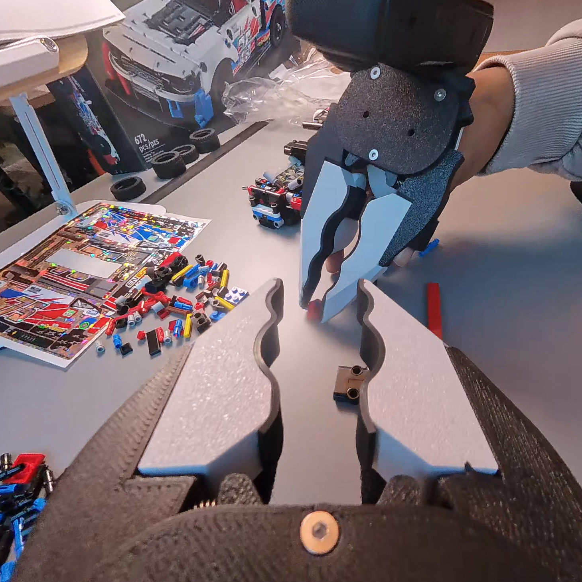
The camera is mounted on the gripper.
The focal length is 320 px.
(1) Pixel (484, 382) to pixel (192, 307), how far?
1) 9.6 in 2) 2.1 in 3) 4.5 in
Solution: 1
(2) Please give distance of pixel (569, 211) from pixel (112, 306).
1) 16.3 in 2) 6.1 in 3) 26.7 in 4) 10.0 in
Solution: 1
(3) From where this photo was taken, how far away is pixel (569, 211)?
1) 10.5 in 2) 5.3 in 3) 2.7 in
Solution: 1
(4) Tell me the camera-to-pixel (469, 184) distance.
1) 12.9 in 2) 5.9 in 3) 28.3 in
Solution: 1
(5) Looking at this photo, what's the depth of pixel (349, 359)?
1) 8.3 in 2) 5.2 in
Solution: 1
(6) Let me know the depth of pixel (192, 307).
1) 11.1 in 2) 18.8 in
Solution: 1
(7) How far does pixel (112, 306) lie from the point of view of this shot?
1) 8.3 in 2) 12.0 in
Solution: 2
